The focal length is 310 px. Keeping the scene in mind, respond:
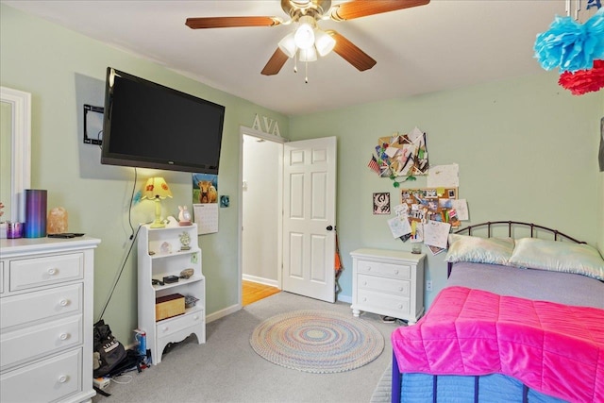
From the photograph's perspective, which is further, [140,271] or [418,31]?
[140,271]

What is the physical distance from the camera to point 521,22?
1.95 m

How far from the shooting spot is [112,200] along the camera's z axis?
241 centimetres

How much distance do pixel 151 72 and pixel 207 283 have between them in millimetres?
2036

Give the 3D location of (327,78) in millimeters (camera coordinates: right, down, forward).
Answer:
(236, -1156, 2924)

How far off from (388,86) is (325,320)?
2.47m

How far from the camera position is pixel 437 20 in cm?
195

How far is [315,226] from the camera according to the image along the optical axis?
388 centimetres

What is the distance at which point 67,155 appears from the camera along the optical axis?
2154 millimetres

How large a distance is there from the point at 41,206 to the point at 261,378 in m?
1.83

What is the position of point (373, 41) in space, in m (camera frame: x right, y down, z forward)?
(0.51, -1.15, 2.23)

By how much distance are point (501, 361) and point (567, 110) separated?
99.6 inches

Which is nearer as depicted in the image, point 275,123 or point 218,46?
point 218,46

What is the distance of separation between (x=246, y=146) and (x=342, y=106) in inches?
66.1

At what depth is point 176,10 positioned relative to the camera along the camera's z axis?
1.89 meters

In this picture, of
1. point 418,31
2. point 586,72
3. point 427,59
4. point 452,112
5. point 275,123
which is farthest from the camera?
point 275,123

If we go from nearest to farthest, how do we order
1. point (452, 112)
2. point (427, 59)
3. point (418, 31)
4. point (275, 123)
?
point (418, 31) → point (427, 59) → point (452, 112) → point (275, 123)

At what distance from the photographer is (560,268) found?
2273mm

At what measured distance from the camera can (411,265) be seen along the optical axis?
120 inches

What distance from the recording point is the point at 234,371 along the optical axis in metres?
2.29

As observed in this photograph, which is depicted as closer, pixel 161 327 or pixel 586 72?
pixel 586 72

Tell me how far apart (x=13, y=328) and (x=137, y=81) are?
64.4 inches

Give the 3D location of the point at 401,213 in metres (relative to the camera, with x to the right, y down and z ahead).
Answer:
(1.10, 0.14, 3.43)
